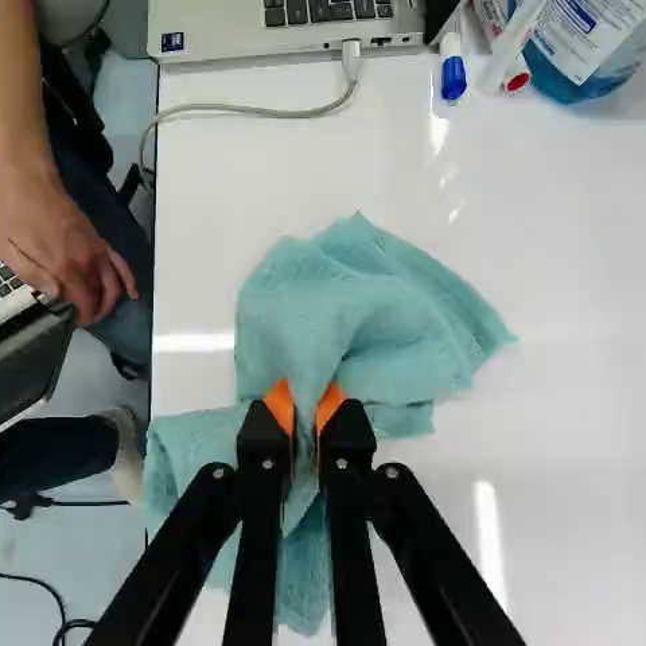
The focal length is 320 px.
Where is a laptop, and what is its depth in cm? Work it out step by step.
Position in the image: (187, 30)
Opposite edges: (148, 31), (439, 31)
Apparent size = 439 - 148 = 291 px
Physical size: about 23.0 cm
Depth = focal length * physical size / apparent size = 320 * 23.0 / 291 = 25.3 cm
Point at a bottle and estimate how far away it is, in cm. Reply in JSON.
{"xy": [588, 46], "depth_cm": 20.6}
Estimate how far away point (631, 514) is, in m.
0.199
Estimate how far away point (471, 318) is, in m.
0.206
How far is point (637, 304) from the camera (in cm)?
22.2
